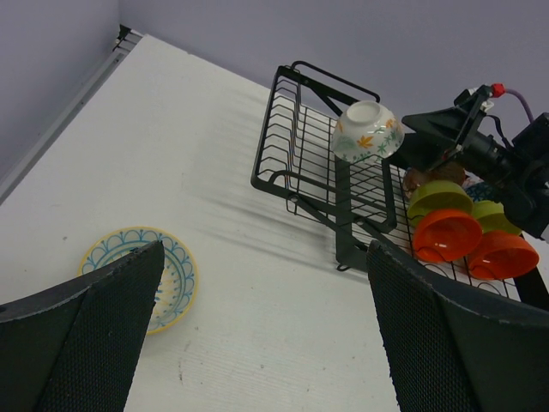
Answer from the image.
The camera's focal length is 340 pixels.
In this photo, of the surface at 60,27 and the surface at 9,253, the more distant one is the surface at 60,27.
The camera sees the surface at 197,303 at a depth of 41.9 cm.
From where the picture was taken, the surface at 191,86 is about 63.4 cm away.
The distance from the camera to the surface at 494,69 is 63.4 cm.
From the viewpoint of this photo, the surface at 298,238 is 53.7 cm away.
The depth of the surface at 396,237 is 61.0 cm.
